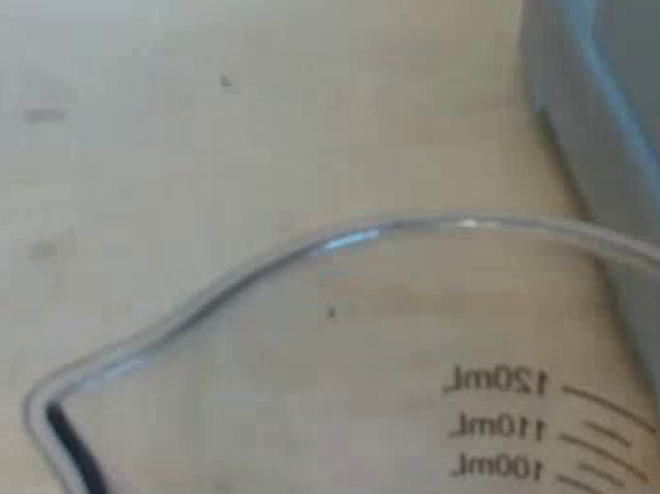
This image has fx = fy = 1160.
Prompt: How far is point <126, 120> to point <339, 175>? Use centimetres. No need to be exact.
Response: 7 cm

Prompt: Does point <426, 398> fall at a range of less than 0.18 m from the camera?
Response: yes

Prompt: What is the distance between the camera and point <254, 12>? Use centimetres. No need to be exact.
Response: 42 cm

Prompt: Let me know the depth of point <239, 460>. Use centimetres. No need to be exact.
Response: 11 cm

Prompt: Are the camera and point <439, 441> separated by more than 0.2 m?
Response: no

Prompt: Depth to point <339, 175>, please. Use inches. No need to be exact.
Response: 14 in

